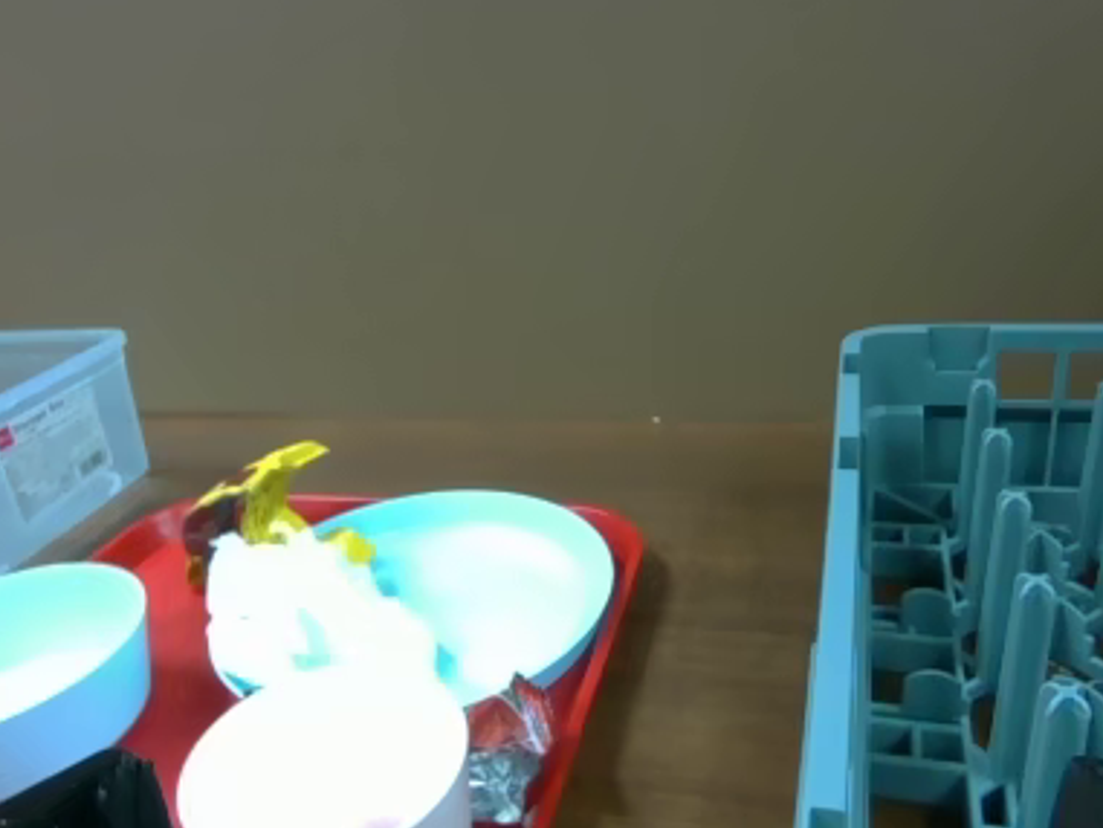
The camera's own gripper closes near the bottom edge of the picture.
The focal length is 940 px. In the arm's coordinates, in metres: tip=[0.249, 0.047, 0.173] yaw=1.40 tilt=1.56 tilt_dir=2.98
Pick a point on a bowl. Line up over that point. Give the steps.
Bowl: at (1, 684)
Where the gripper would land: below the image
Offset right in the image: about -0.285 m
Offset up in the image: about 0.258 m
Image right, in the arm's axes = (cos(yaw), sin(yaw)) = (cos(1.40), sin(1.40)) = (0.170, 0.985)
Image up, in the arm's axes = (-sin(yaw), cos(yaw)) = (-0.985, 0.170)
Move = offset right * image right + offset up * image up = -0.285 * (0.170, 0.985) + 0.258 * (-0.985, 0.170) = (-0.303, -0.237) m
Target = tip + move = (0.249, 0.047) + (-0.303, -0.237) = (-0.054, -0.190) m
Distance to move = sqrt((-0.303)^2 + (-0.237)^2) = 0.385 m
Lined up before moving (within 0.02 m)? 0.385 >= 0.02, so no
